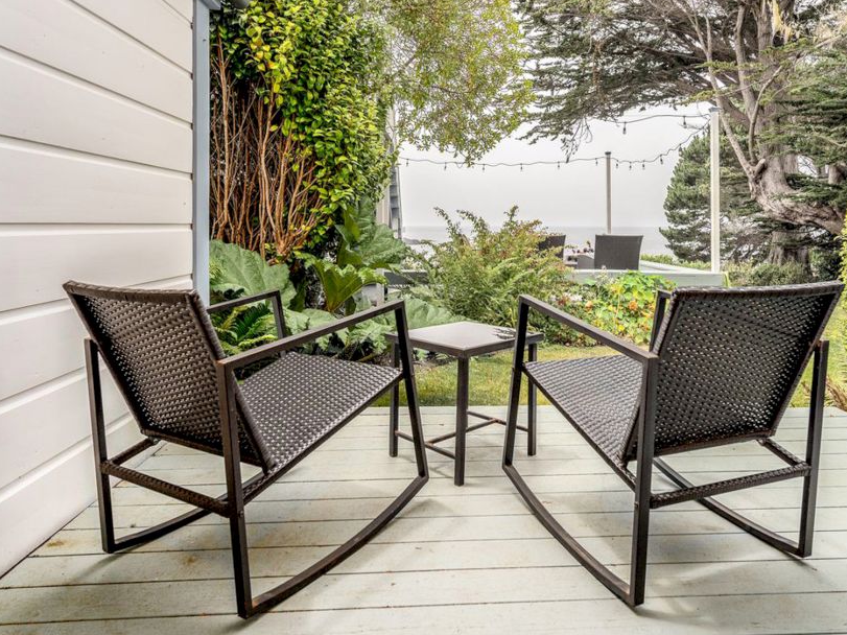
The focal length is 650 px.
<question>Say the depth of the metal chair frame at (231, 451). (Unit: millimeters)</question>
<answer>Estimated at 1537 mm.</answer>
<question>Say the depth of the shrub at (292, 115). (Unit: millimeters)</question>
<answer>Estimated at 3487 mm.</answer>
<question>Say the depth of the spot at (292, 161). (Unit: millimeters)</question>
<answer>Estimated at 3591 mm.</answer>
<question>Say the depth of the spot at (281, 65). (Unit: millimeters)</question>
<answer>Estimated at 3338 mm.</answer>
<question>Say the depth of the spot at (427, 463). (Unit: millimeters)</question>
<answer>Estimated at 2199 mm.</answer>
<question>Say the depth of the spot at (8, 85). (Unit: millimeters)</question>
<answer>Estimated at 1736 mm.</answer>
